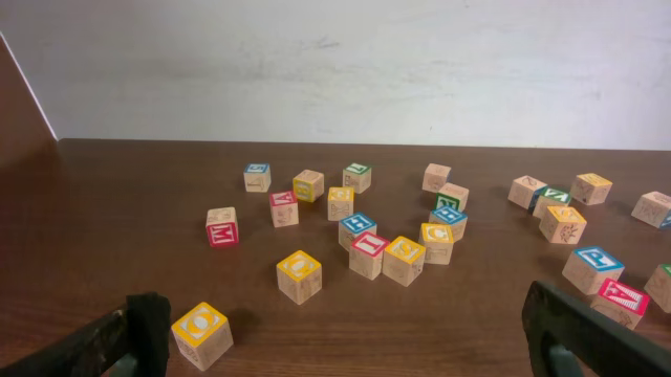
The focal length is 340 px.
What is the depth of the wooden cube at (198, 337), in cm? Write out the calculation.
Actual size ≈ 4.1 cm
Edges: (182, 354), (222, 315)
Size in the image = sqrt((222 - 182)^2 + (354 - 315)^2) = 56 px
Distance from the camera = focal length * actual size / size in the image = 340 * 4.1 / 56 = 24.9 cm
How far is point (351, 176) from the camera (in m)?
0.47
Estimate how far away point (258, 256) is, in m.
0.37
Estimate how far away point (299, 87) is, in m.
0.58
